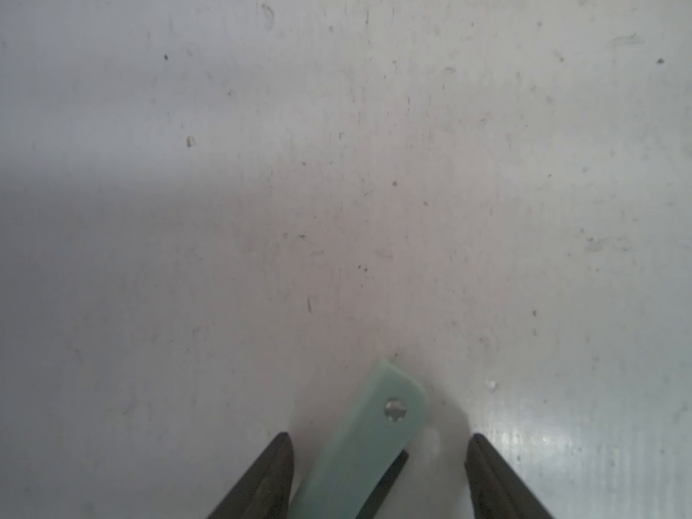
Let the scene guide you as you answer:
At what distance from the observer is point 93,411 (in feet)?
0.341

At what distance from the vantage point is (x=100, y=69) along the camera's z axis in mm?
115

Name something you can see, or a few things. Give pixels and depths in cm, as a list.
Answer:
- pale mint fruit knife (369, 431): 8.2 cm

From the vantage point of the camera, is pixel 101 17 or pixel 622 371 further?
pixel 101 17

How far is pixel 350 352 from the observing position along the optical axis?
3.81 inches

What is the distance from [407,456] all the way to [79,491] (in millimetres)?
113

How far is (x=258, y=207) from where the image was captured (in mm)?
105

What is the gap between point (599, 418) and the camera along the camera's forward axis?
0.281ft

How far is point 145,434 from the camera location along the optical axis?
10.1 centimetres

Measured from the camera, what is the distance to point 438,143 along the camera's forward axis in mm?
100

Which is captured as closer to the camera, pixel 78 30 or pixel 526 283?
pixel 526 283

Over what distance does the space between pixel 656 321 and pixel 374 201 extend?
99 millimetres

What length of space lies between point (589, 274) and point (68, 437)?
18.4 centimetres

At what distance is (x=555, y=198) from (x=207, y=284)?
121 millimetres

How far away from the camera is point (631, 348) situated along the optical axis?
0.087m

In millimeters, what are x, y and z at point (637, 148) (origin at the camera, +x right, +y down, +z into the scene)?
(97, -35, 92)

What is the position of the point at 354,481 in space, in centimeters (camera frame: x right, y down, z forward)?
(0.2, 6.1, 8.1)
